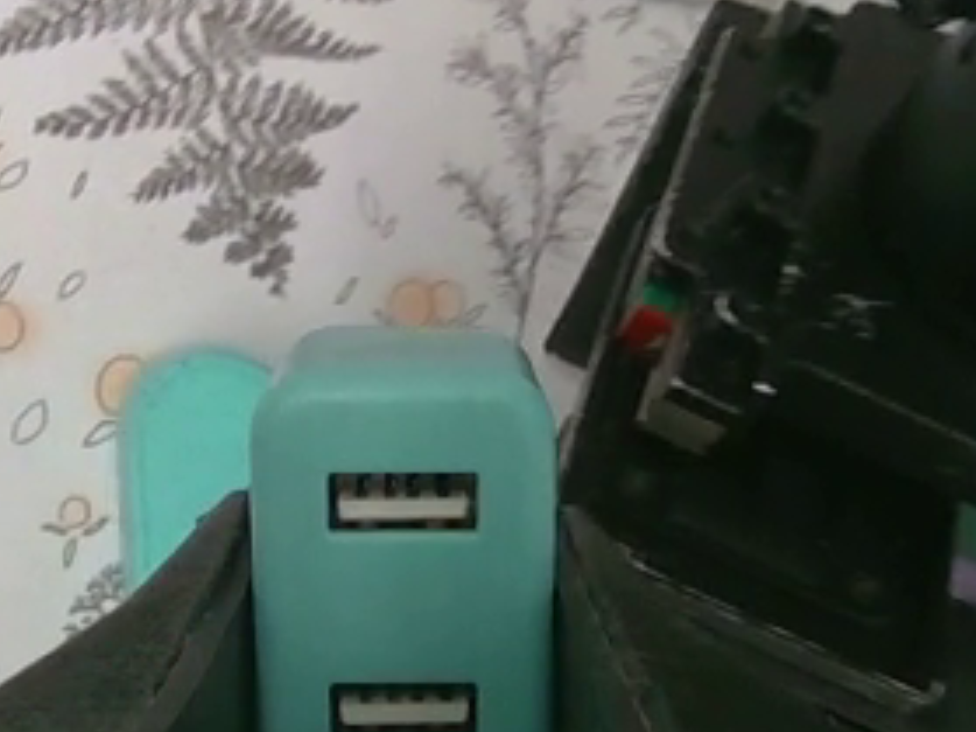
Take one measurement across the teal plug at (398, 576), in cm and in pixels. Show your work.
Physical size ≈ 2.5 cm
Edges: (253, 576), (550, 576)
Size in pixels = 550 - 253 = 297 px
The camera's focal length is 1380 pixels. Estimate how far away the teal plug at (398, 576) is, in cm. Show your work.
Distance from the camera = focal length · physical size / size in pixels = 1380 · 2.5 / 297 = 11.6 cm
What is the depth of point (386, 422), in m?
0.114
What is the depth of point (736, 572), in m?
0.157
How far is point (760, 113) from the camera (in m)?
0.187
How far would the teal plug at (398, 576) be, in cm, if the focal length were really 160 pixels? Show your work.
Distance from the camera = focal length · physical size / size in pixels = 160 · 2.5 / 297 = 1.3 cm
